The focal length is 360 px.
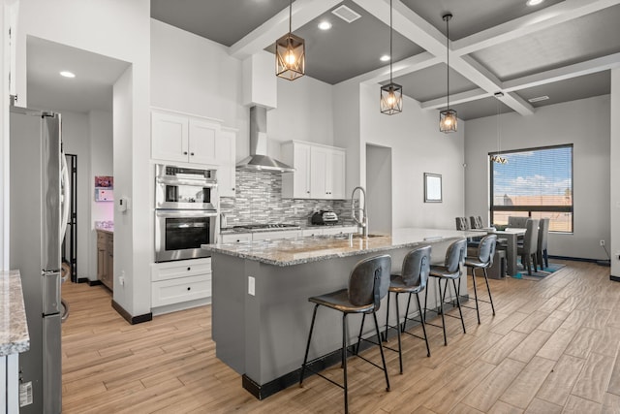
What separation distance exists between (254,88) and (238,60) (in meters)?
0.50

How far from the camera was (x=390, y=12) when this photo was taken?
3.86 meters

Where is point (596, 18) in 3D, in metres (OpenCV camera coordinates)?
(3.46, -2.27, 4.35)

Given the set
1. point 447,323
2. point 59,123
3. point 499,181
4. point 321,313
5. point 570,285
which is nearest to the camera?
point 59,123

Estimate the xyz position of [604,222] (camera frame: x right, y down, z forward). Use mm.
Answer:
(6044, 318, 7379)

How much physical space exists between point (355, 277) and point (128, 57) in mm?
3214

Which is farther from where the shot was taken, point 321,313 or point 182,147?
point 182,147

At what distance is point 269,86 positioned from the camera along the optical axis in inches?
207

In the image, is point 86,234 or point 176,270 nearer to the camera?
point 176,270

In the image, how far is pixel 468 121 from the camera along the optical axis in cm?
938

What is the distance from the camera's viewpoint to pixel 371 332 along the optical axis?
3104 mm

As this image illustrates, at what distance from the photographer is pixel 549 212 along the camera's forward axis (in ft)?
27.0

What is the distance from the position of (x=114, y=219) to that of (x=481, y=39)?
5.09 metres

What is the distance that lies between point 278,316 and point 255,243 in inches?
29.5

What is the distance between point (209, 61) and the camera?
4.85 meters

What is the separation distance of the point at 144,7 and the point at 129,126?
122 cm

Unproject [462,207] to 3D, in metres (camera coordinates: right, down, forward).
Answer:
(3.95, 0.03, 9.32)

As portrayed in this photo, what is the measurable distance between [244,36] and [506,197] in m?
7.36

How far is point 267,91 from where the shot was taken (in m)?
5.23

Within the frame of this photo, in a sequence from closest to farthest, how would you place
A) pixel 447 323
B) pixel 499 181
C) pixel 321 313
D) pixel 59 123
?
1. pixel 59 123
2. pixel 321 313
3. pixel 447 323
4. pixel 499 181

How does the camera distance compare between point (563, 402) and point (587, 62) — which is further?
point (587, 62)

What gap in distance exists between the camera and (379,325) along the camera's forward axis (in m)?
3.19

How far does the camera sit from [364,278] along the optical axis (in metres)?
2.16
